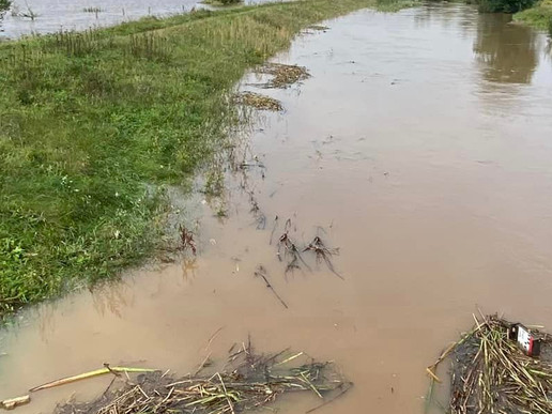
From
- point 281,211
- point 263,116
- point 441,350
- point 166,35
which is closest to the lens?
point 441,350

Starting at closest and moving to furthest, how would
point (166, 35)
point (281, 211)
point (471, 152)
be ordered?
point (281, 211)
point (471, 152)
point (166, 35)

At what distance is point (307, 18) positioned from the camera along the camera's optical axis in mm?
35888

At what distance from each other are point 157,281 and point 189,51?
12.4 metres

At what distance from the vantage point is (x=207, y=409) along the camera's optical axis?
4.25 m

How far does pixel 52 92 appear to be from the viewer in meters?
10.7

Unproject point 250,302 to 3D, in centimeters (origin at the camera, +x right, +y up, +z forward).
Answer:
(-20, -87, 558)

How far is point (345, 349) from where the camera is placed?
4.84 m

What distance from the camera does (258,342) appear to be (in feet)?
16.4

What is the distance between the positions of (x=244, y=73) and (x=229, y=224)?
10.9m

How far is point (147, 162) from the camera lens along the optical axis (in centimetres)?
884

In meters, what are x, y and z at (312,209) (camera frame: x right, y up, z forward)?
(0.51, -0.01, 7.57)

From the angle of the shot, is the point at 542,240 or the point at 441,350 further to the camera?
the point at 542,240

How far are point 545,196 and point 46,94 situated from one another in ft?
27.6

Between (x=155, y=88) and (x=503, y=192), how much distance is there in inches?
298

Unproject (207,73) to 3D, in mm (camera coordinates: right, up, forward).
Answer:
(-1697, 3456, 14928)

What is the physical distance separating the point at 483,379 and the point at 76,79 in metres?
9.72

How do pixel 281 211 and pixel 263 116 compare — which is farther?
pixel 263 116

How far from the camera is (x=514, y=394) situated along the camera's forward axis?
4.06 m

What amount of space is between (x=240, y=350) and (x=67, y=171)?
13.0 feet

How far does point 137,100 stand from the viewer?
448 inches

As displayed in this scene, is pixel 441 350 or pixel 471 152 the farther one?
pixel 471 152

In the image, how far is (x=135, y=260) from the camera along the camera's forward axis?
6277mm
